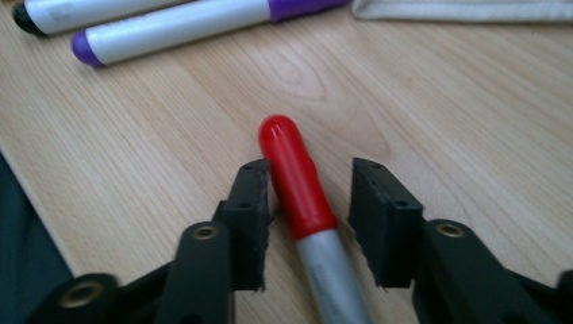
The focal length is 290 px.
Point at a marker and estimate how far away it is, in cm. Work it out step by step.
Position in the image: (311, 219)
Opposite edges: (291, 229), (333, 214)
Span in the image = √((333 - 291)² + (229 - 214)²) = 45 px
True span ≈ 1.3 cm
Depth = focal length × true span / span in the image = 290 × 1.3 / 45 = 8.4 cm
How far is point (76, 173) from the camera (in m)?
0.124
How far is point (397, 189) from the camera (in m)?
0.075
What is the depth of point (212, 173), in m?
0.122
